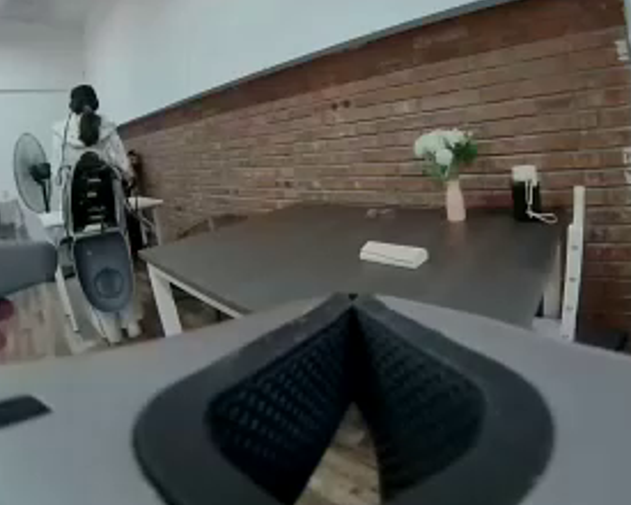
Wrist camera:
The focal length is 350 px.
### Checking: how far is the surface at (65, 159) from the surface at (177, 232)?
1.40 meters

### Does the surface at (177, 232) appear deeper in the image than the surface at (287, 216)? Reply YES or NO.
YES

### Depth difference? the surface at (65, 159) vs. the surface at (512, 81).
0.79 meters

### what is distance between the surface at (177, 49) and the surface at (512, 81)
2.09 meters

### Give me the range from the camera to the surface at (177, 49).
1.98 meters

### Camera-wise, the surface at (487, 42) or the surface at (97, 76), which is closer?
The surface at (487, 42)

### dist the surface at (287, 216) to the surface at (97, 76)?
3.91 meters

